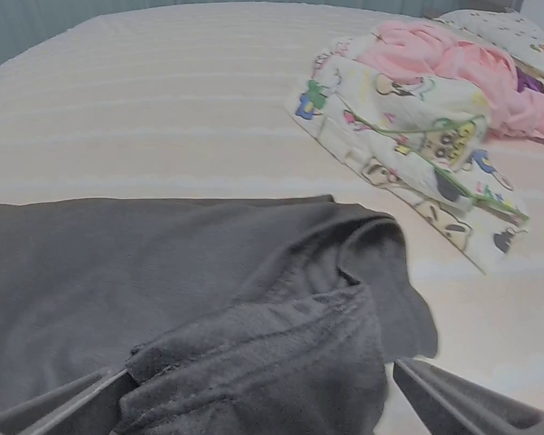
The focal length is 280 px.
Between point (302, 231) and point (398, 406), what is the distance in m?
0.099

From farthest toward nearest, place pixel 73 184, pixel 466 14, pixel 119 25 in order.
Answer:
pixel 466 14 > pixel 119 25 > pixel 73 184

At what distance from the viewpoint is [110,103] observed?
0.309 metres

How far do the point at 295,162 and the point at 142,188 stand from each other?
0.125m

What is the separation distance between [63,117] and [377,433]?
42.4cm

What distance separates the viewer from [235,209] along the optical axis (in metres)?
0.162

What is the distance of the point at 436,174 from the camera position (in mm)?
178

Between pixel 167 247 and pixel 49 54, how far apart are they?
80.3 cm

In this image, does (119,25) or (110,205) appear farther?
(119,25)

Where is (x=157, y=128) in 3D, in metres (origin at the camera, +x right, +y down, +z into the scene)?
(-0.114, -0.090, 0.264)

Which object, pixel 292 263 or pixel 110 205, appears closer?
pixel 292 263

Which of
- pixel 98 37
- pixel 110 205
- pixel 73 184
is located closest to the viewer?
pixel 110 205

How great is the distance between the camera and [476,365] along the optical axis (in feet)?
0.401

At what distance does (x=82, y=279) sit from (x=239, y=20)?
770 millimetres

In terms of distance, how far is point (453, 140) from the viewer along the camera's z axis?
7.35 inches

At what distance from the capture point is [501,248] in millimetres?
169

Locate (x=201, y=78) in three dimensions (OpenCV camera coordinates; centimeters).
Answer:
(-9.4, -18.9, 35.4)

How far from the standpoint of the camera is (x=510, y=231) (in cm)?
18.2

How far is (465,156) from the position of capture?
19.8 cm

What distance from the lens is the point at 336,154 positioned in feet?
0.773

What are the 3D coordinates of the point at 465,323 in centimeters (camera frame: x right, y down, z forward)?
(11.4, 6.1, 13.9)

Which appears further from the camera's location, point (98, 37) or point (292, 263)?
point (98, 37)

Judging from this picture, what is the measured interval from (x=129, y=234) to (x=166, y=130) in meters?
0.150
